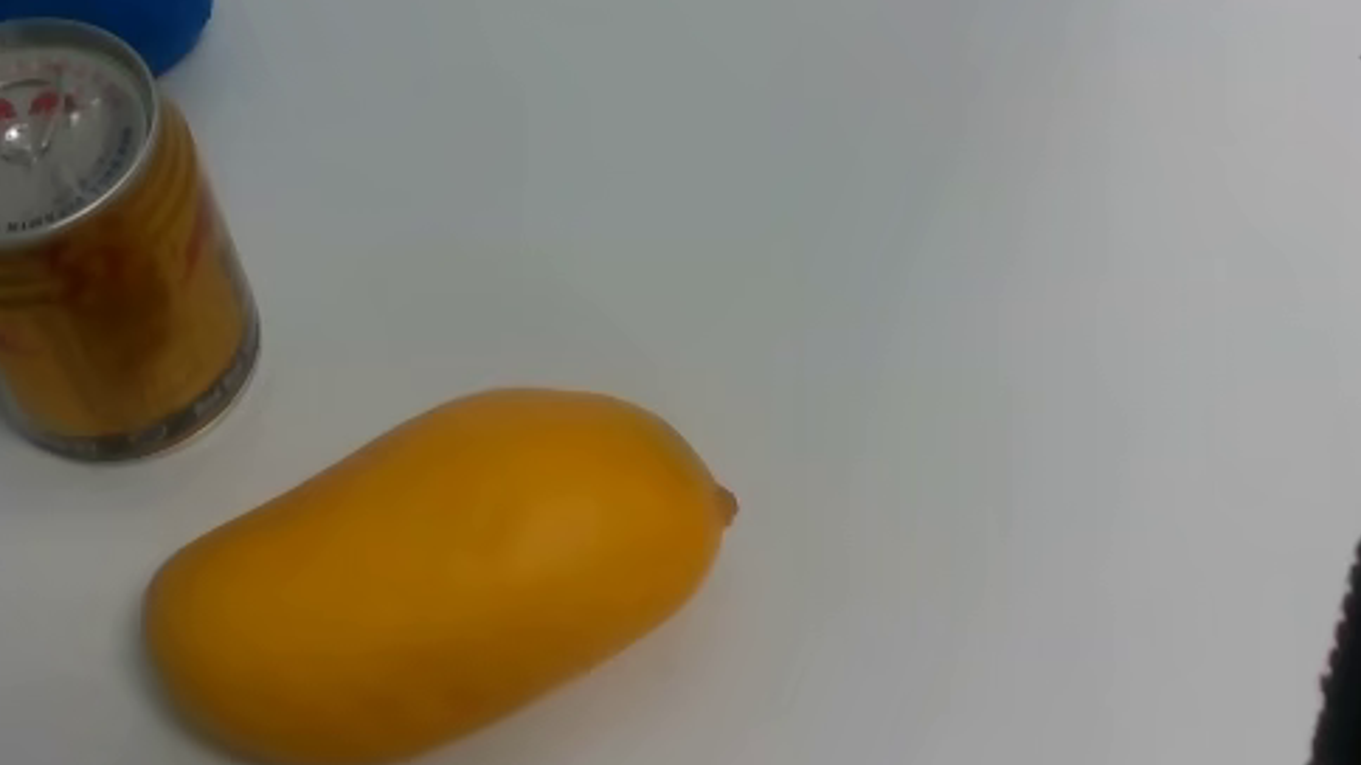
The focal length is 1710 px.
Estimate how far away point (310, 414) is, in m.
0.426
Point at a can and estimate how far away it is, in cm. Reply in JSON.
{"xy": [37, 178], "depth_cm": 35.4}
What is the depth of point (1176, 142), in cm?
47.5
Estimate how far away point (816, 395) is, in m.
0.429
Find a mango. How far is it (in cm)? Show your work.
Position in the image: (482, 555)
Edges: (188, 719), (683, 440)
Apparent span = sqrt((683 - 188)^2 + (719 - 440)^2) = 568 px
True span ≈ 12.0 cm
Depth = focal length * true span / apparent span = 1710 * 12.0 / 568 = 36.1 cm
